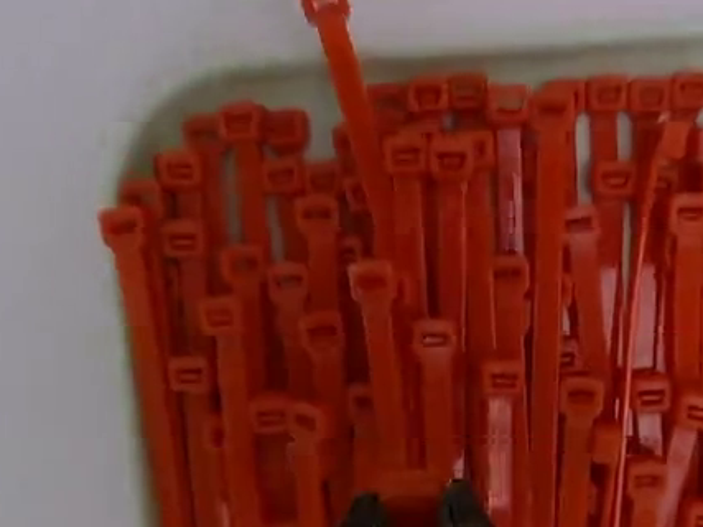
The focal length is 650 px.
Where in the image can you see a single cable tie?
[358, 198]

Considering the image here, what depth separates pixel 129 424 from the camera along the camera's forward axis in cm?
15.0

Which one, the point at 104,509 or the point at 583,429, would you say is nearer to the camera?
the point at 583,429

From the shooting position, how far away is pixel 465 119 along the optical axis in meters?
0.142

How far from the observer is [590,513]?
0.138 metres

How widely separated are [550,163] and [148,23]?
100mm

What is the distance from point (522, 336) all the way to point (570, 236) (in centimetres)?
2.5

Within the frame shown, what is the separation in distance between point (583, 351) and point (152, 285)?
97 mm

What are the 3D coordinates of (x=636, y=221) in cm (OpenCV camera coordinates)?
(6.3, -0.9, 13.8)

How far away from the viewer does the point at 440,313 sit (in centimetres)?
13.8

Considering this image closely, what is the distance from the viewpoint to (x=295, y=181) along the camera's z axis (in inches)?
5.80

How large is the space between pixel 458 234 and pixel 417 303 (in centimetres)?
1.7

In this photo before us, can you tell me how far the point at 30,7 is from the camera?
0.533 feet

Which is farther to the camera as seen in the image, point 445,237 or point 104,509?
point 104,509

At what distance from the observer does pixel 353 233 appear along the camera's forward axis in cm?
14.6

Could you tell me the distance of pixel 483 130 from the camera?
139mm

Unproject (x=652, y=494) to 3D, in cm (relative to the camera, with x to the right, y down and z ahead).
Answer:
(6.7, 5.2, 13.6)
